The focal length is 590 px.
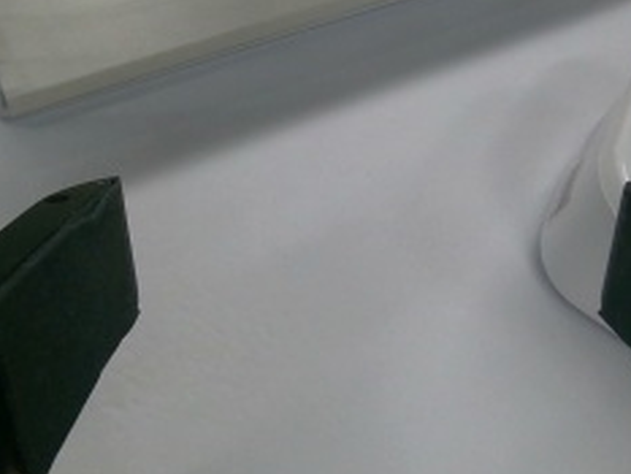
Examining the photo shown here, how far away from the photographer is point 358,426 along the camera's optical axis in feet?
0.620

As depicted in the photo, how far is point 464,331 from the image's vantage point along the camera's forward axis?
0.210 m

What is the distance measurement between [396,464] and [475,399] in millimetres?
36

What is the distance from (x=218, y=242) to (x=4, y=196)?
0.077 m

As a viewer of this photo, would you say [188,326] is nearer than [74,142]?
Yes

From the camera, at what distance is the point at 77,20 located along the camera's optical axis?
0.236 m

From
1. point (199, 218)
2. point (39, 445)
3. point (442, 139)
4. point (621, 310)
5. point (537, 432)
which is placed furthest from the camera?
point (442, 139)

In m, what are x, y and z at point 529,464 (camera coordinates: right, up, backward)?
(0.070, -0.074, -0.190)

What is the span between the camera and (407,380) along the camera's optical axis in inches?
7.80

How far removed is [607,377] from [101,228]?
18.8 centimetres

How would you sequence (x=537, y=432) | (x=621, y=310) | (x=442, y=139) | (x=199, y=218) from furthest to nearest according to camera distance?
(x=442, y=139), (x=199, y=218), (x=537, y=432), (x=621, y=310)

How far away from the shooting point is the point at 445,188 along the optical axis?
23.9 centimetres

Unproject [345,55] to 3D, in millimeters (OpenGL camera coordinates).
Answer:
(14, 83, -266)

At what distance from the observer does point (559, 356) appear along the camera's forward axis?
210 millimetres

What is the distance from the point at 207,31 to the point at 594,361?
199mm

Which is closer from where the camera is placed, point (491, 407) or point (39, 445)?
point (39, 445)

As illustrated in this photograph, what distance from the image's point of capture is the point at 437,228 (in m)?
0.229

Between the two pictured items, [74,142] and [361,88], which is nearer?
[74,142]

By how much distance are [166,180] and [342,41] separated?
10.8cm

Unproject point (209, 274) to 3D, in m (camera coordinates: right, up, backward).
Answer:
(-0.037, -0.013, -0.207)

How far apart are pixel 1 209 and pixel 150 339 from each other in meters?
0.072

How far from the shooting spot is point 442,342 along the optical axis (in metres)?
0.207

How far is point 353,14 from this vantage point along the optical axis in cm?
27.3
